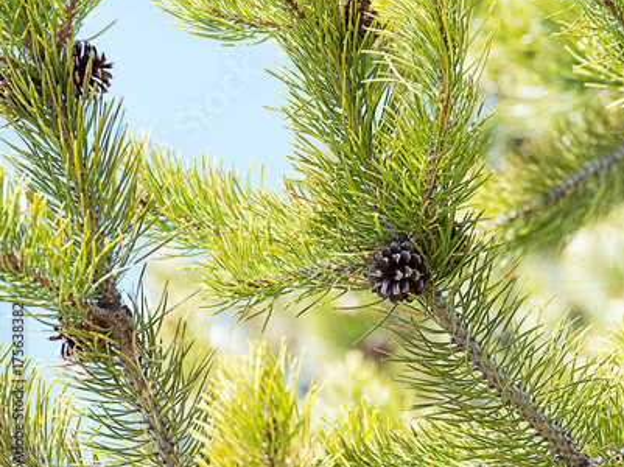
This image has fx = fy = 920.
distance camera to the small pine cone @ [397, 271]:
571 mm
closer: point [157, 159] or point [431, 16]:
point [431, 16]
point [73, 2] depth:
601 mm
